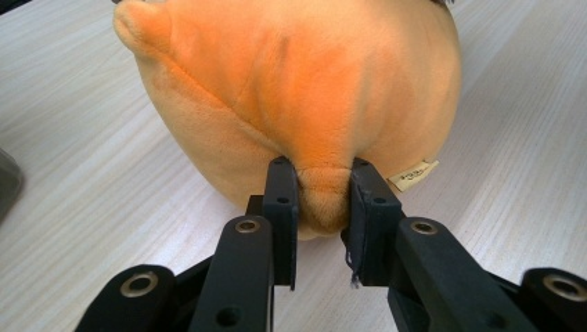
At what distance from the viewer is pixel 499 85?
8.14 inches

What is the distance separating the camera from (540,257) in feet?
0.475

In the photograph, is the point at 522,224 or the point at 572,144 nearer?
the point at 522,224

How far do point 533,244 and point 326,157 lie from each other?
13.5cm

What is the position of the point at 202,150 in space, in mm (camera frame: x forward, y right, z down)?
(100, -30, -5)

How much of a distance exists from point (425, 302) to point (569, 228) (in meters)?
0.149

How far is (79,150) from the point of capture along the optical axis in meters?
0.201

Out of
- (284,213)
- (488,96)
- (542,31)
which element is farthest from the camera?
(542,31)

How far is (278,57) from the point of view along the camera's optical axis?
0.097 meters

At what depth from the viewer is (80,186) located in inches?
7.28

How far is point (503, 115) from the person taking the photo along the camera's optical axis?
0.632 ft

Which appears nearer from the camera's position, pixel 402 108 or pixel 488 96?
pixel 402 108

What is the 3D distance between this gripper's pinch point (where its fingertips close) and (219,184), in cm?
4.0

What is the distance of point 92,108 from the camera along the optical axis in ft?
0.727

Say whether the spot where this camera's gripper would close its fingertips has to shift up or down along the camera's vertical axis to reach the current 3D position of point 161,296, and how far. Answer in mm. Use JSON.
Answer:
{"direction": "down", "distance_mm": 17}

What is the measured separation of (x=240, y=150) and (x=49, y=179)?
167mm

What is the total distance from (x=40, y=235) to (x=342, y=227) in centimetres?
17.7

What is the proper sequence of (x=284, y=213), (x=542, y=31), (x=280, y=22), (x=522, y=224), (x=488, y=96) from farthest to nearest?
(x=542, y=31) > (x=488, y=96) > (x=522, y=224) > (x=280, y=22) > (x=284, y=213)

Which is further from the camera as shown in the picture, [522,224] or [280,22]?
[522,224]

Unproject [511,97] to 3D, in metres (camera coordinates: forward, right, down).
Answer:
(0.200, 0.146, -0.046)

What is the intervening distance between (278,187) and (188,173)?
12.0 centimetres

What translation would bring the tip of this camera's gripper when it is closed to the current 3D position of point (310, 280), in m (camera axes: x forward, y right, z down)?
(0.034, -0.001, 0.048)

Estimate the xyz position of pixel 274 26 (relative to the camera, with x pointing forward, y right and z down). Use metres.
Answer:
(0.096, -0.006, -0.045)

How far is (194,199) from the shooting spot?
17.5cm

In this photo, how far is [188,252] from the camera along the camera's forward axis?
0.519ft

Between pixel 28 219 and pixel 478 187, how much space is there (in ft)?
0.853

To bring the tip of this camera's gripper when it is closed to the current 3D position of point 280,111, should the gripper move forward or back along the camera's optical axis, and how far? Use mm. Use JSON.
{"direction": "back", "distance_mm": 29}
